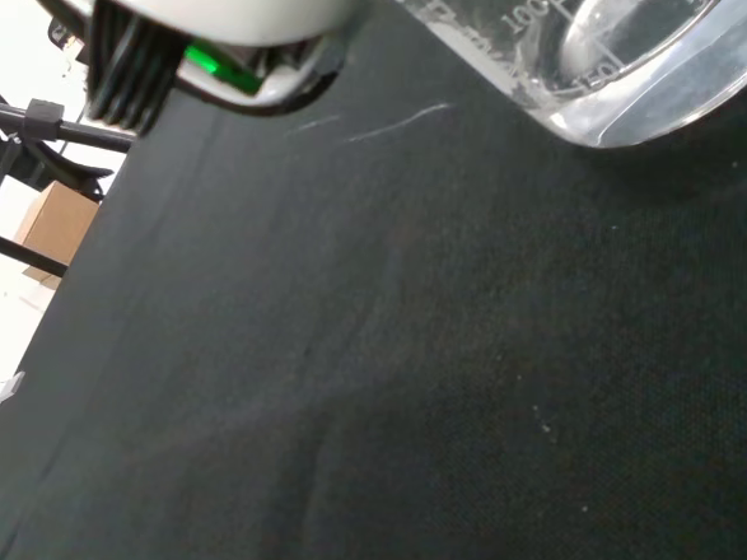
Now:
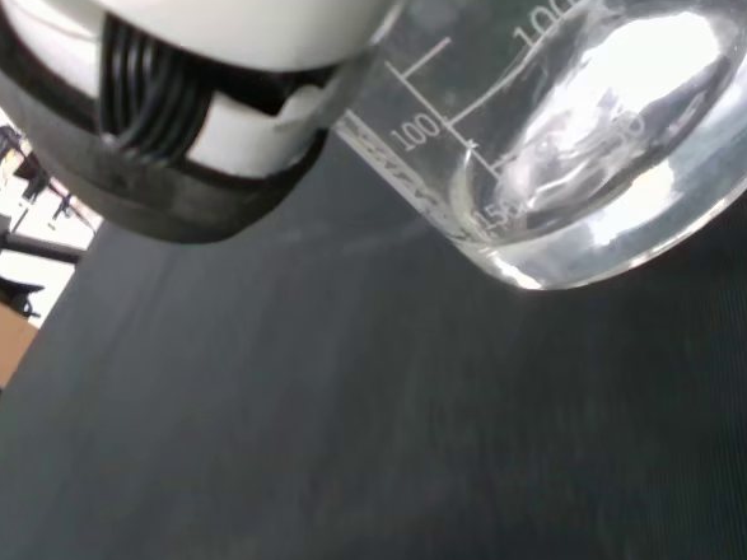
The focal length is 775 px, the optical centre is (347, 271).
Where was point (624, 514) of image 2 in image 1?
[536, 375]
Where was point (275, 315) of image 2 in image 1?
[287, 201]
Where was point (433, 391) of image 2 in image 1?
[406, 271]
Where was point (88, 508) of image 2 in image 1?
[132, 375]
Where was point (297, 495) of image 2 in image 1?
[293, 363]
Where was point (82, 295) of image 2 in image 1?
[131, 182]
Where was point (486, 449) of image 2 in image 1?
[441, 322]
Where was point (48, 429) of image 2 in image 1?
[102, 306]
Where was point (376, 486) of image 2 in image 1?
[354, 355]
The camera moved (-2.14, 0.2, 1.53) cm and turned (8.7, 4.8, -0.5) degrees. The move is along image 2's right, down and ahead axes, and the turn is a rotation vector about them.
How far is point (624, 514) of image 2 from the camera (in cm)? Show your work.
In image 1: (536, 375)
Lens distortion: small
Without the rotation = (536, 375) rotated by (-8.7, -4.8, 0.5) degrees = (472, 497)
Disparity in x = 472 - 624 = -152 px
Pixels from centre = 472 - 347 = 125 px
Depth = (focal length * move right - pixels from centre * move ahead) / disparity = (775 * (-2.14) - 125 * 1.53) / (-152) = (-1658.5 - 191.25) / (-152) = -1849.75 / (-152) = 12.2 cm
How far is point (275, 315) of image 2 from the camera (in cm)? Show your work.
In image 1: (287, 201)
Lens distortion: small
Without the rotation = (287, 201) rotated by (-8.7, -4.8, 0.5) degrees = (221, 318)
Disparity in x = 221 - 275 = -54 px
Pixels from centre = 221 - 347 = -126 px
Depth = (focal length * move right - pixels from centre * move ahead) / disparity = (775 * (-2.14) - (-126) * 1.53) / (-54) = (-1658.5 - (-192.78)) / (-54) = -1465.72 / (-54) = 27.1 cm
